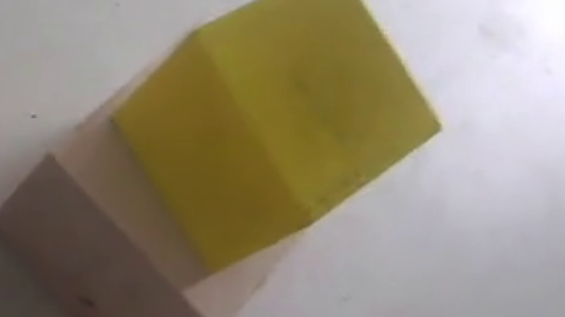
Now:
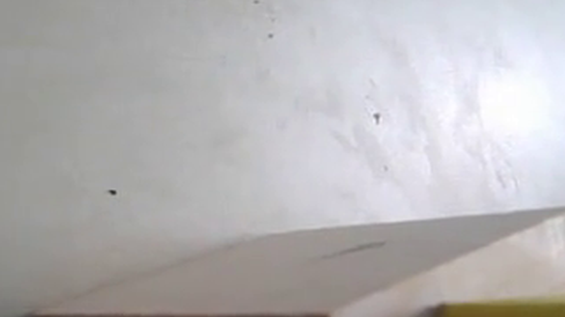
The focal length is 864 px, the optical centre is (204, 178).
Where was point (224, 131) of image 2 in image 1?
[97, 66]
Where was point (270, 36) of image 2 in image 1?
[114, 4]
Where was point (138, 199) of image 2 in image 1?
[51, 116]
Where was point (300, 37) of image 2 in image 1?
out of view
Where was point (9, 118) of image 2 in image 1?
out of view
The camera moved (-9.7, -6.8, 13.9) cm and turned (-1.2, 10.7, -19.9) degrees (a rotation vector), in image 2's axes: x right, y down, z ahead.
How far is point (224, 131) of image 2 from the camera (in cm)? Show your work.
Match in image 1: (97, 66)
Lens distortion: small
With the camera's turn undone = (97, 66) rotated by (1.2, -10.7, 19.9) degrees = (-19, -16)
Shift in x = -19 - 224 = -243 px
Pixels from centre = -19 - 204 = -223 px
Depth = (focal length * move right - pixels from centre * move ahead) / shift = (864 * (-9.7) - (-223) * 13.9) / (-243) = (-8380.8 - (-3099.7)) / (-243) = -5281.1 / (-243) = 21.7 cm
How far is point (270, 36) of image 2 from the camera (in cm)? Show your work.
Match in image 1: (114, 4)
Lens distortion: small
With the camera's turn undone = (114, 4) rotated by (1.2, -10.7, 19.9) degrees = (20, -70)
Shift in x = 20 - 270 = -250 px
Pixels from centre = 20 - 204 = -184 px
Depth = (focal length * move right - pixels from centre * move ahead) / shift = (864 * (-9.7) - (-184) * 13.9) / (-250) = (-8380.8 - (-2557.6)) / (-250) = -5823.2 / (-250) = 23.3 cm
